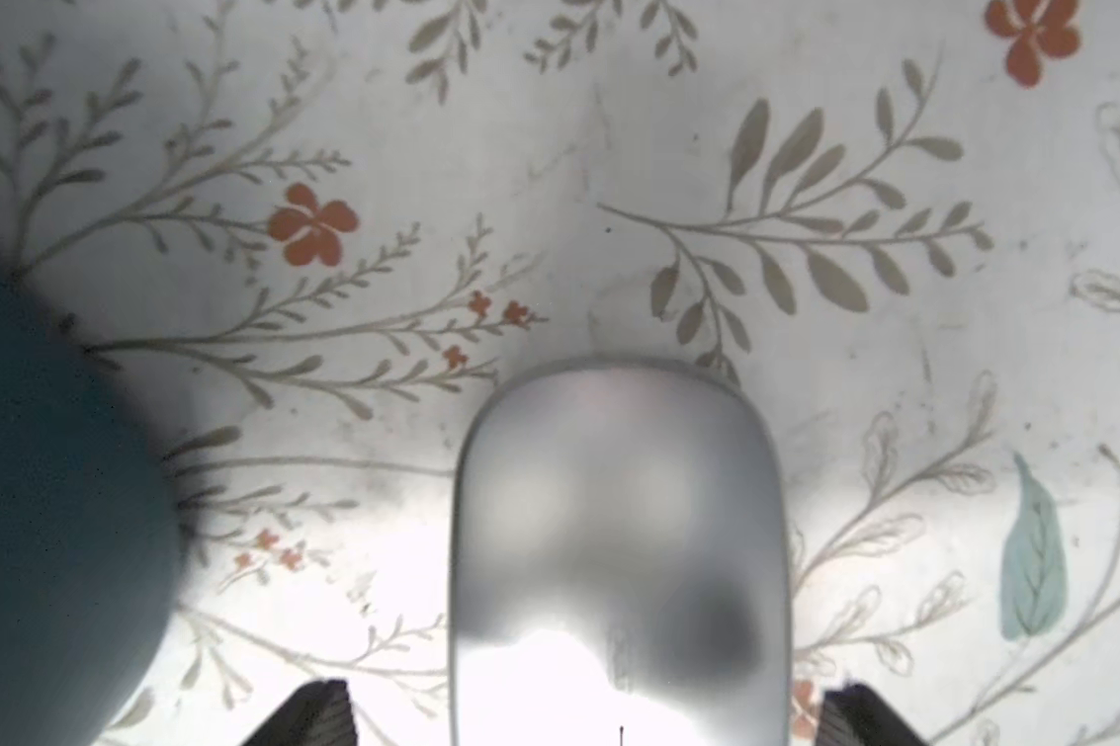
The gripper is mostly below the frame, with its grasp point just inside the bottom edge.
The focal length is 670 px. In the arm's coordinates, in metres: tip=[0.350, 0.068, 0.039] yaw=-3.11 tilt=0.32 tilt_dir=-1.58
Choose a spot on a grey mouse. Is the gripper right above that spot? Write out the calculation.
Grey mouse: at (617, 551)
Where the gripper would land: (595, 670)
Error right in the image ~ 0.004 m
Error up in the image ~ 0.019 m
Image right, in the arm's axes = (cos(yaw), sin(yaw)) = (cos(-3.11), sin(-3.11)) = (-1.000, -0.032)
Image up, in the arm's axes = (-sin(yaw), cos(yaw)) = (0.032, -1.000)
Move = error right * image right + error up * image up = 0.004 * (-1.000, -0.032) + 0.019 * (0.032, -1.000) = (-0.003, -0.019) m
Goal = tip + move = (0.350, 0.068) + (-0.003, -0.019) = (0.347, 0.049) m
Distance to move = sqrt((-0.003)**2 + (-0.019)**2) = 0.019 m
Lined up (within 0.02 m)? 0.019 < 0.02, so yes
